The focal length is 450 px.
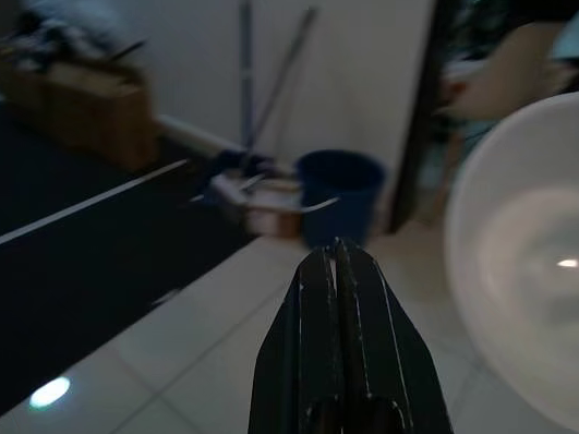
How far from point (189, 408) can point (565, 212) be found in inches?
36.95

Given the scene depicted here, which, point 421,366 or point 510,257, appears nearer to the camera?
point 421,366

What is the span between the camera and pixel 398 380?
0.228 feet

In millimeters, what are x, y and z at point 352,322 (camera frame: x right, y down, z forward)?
(11, 18, 79)

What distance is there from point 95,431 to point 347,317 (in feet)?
3.325

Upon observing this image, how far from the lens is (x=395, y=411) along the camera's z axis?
0.216 feet

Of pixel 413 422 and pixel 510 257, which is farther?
pixel 510 257

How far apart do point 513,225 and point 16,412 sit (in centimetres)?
108.4

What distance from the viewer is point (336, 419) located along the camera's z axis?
0.218 feet

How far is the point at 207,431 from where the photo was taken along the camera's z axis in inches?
36.16

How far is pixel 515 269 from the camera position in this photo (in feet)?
0.561

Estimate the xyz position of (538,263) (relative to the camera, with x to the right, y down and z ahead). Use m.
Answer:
(0.095, 0.018, 0.170)

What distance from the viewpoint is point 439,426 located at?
0.242 ft

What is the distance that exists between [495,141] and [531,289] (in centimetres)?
5.8

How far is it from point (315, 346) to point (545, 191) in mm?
137

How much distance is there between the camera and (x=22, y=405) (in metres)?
0.958

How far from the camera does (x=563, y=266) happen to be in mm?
166

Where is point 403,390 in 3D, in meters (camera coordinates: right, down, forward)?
(0.018, 0.027, 0.069)

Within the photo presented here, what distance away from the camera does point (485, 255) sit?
0.173 m

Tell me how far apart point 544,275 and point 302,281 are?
12.1 centimetres
